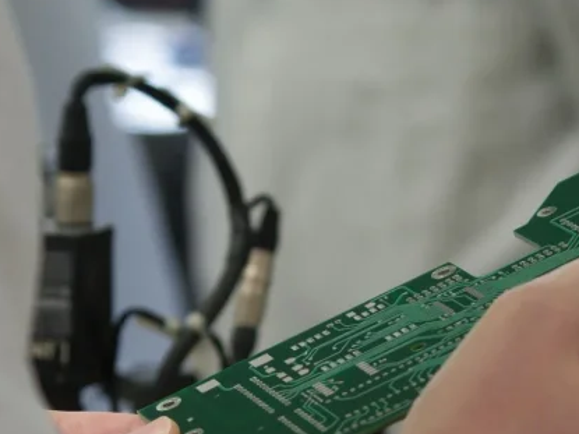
Give the depth of point (554, 343) relative to the camera.
approximately 792 mm

Could you estimate how far the cable connector at (256, 279) is from the camera?
approximately 1138 mm

Could you estimate how far point (455, 314) is from the camera?
approximately 847 mm

quick q: point (348, 338) under 2100 mm from the cam? (yes/no)
yes

quick q: point (244, 246) under 2000 mm from the cam? (yes/no)
yes

How far would I have to move to get from the cable connector at (256, 279) to point (244, 246) in a straight line?
approximately 16 mm

